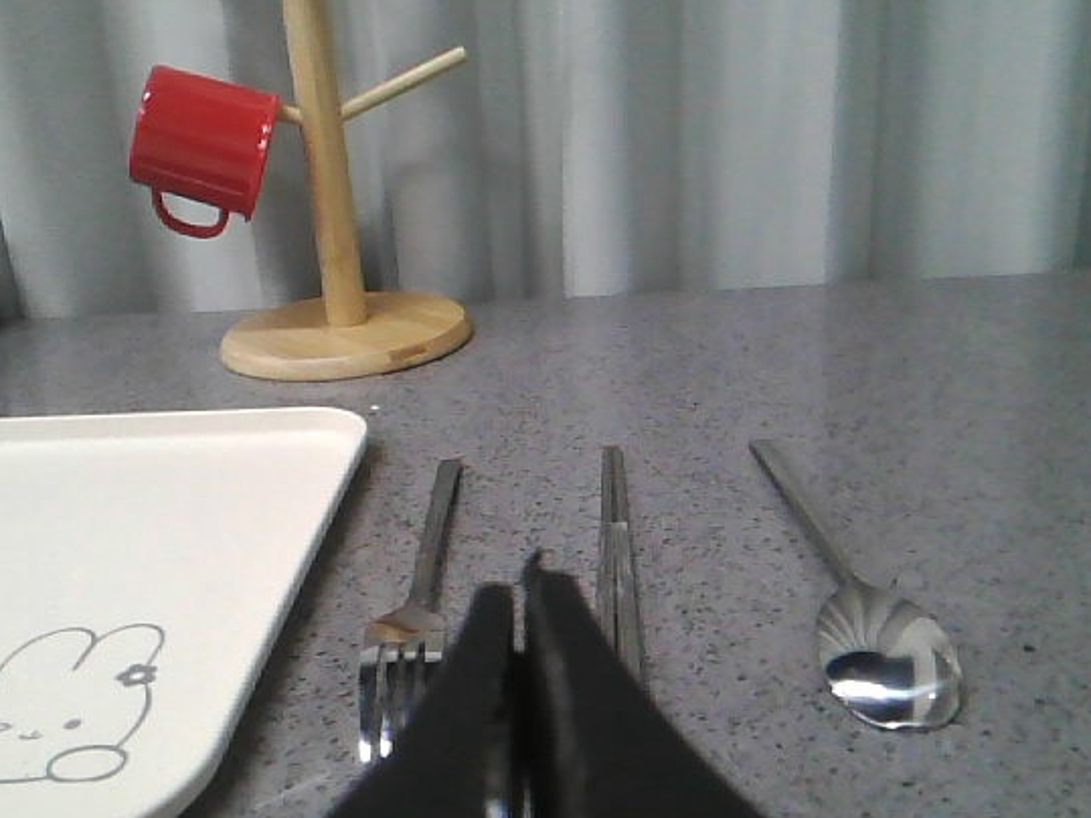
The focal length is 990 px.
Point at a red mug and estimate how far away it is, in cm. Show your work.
Position in the image: (201, 140)
Opposite edges: (134, 140), (262, 171)
Span in pixels = √((262 − 134)² + (171 − 140)²) = 132 px
Actual span ≈ 6.5 cm
Depth = focal length × actual span / span in pixels = 990 × 6.5 / 132 = 48.8 cm
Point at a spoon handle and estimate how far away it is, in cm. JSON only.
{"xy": [768, 452], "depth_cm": 41.8}
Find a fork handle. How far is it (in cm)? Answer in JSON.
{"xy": [448, 472], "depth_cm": 41.9}
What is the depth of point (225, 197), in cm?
54.0
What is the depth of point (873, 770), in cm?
24.5
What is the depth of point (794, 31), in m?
0.62
